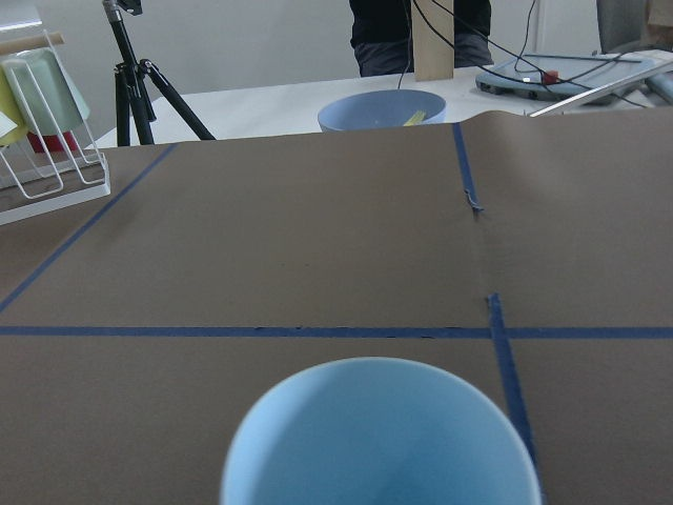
pixel 668,27 depth (from camera) (cm) = 138.1
true distance pixel 242,285 to pixel 346,317 (cm) = 9.8
depth excess of pixel 125,42 over pixel 379,291 (cm) = 43.5
nearest pick (pixel 134,216, pixel 242,285) = pixel 242,285
front-most of pixel 346,317, pixel 261,244 = pixel 346,317
